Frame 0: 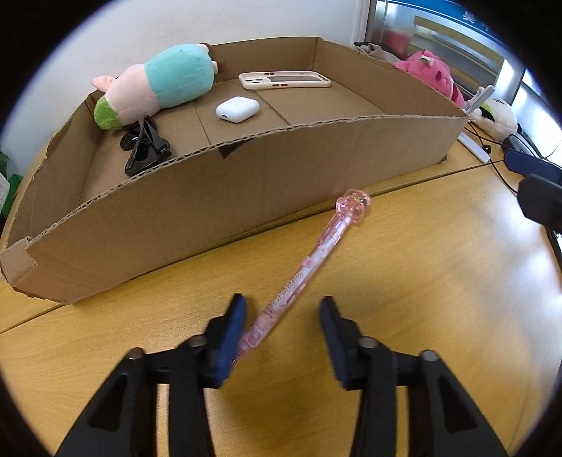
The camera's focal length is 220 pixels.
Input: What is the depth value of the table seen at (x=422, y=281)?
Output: 13.1 cm
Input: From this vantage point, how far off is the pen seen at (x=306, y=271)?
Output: 12.9 cm
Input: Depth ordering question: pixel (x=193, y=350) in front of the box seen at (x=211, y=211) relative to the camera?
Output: yes
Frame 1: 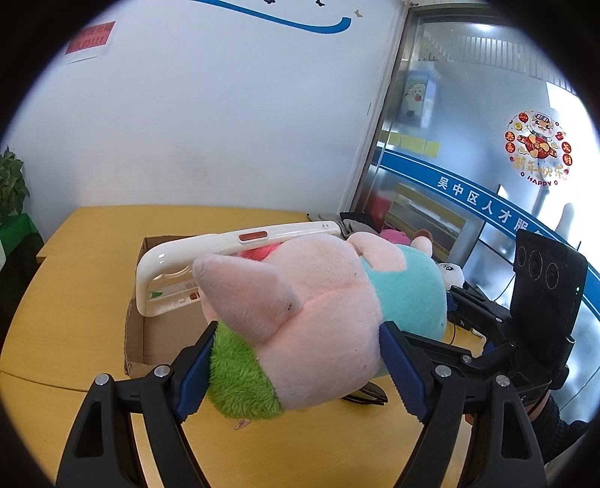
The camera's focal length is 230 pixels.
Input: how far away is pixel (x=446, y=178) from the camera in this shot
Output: 78.8 cm
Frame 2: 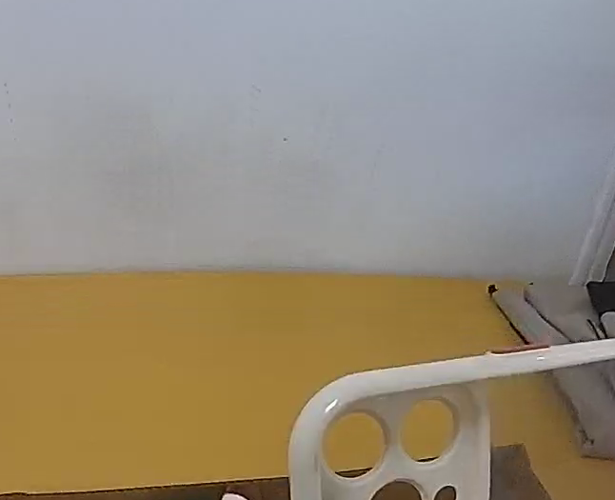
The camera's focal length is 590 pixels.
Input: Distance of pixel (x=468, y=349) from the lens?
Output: 69.9 cm
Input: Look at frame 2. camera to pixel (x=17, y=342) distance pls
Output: 57.9 cm
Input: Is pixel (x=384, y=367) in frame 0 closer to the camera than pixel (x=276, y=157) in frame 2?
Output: yes
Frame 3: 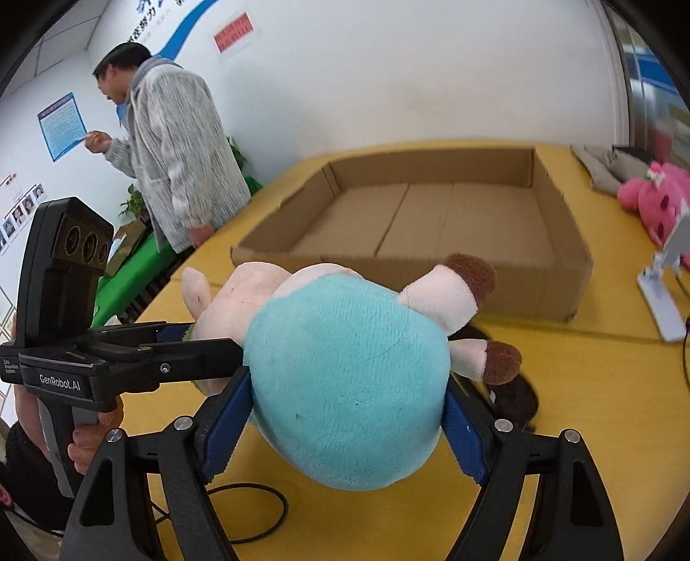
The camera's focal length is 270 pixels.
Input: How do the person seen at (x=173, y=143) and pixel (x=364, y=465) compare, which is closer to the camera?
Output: pixel (x=364, y=465)
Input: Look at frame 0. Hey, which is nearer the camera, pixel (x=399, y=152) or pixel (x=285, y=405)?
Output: pixel (x=285, y=405)
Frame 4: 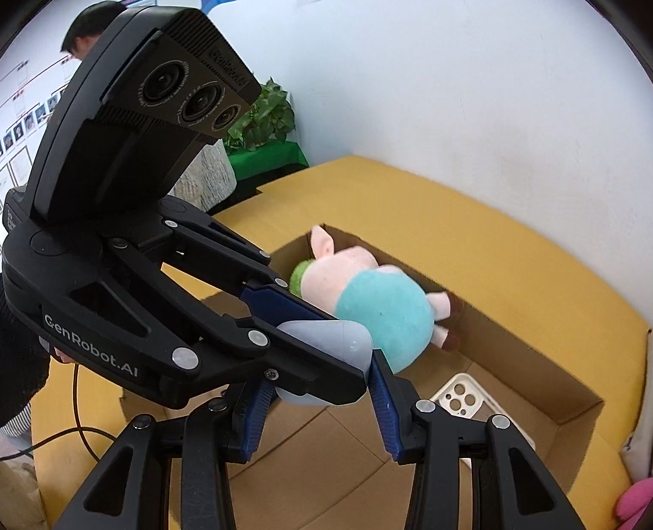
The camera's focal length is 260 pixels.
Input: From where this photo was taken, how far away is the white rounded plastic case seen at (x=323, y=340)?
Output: 10.5 cm
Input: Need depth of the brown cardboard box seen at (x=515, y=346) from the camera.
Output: 20.6 cm
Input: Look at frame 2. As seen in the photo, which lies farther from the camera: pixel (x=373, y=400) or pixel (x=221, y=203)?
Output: pixel (x=221, y=203)
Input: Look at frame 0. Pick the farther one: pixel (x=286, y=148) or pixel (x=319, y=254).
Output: pixel (x=319, y=254)
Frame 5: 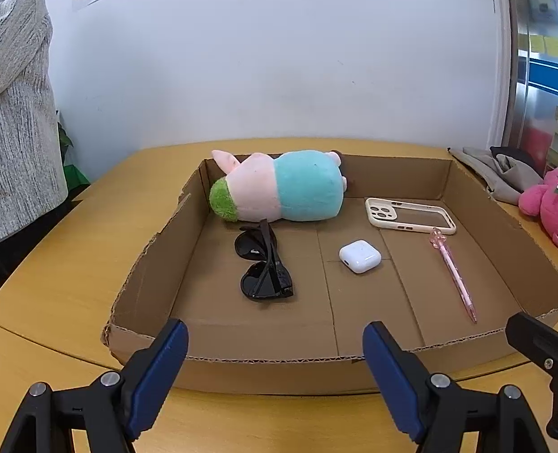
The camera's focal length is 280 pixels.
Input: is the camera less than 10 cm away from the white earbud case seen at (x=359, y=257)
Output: no
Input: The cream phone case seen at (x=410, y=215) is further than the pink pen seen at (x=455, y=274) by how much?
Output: 11.4 cm
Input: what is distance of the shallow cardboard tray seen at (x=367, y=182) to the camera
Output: 44.5 cm
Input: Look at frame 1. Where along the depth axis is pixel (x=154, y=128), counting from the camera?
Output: 60.0 cm
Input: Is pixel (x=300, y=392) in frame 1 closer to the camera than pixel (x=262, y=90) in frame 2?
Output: yes
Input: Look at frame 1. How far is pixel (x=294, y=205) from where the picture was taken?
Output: 107.3 cm
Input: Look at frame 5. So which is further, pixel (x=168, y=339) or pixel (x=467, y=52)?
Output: pixel (x=467, y=52)
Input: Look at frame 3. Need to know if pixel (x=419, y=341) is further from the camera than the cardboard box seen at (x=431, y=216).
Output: no
